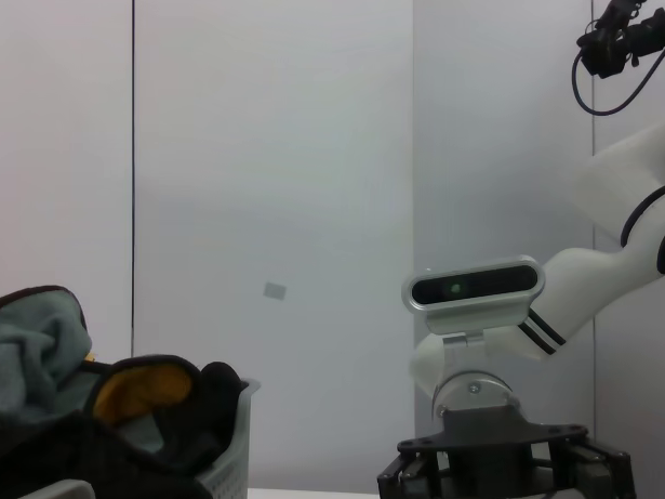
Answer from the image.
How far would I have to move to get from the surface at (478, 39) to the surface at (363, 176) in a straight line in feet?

2.3

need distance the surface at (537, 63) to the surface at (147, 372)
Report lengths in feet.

4.0

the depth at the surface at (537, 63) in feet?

4.7

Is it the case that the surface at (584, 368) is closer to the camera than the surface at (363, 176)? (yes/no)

No

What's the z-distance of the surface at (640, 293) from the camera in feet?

4.4

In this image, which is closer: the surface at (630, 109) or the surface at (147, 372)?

surface at (147, 372)

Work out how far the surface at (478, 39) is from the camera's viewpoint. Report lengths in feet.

4.7

